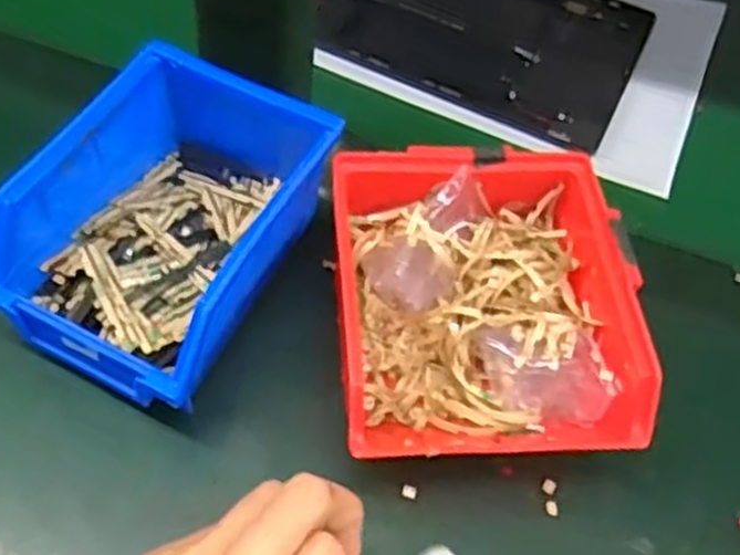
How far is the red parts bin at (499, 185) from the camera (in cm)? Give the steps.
Edge pixels: (336, 309), (643, 309)
Actual size ≈ 13.6 cm
Size in the image = 643 - 336 = 307 px
Focal length ≈ 820 px
Distance from the camera = focal length × actual size / size in the image = 820 × 13.6 / 307 = 36.3 cm
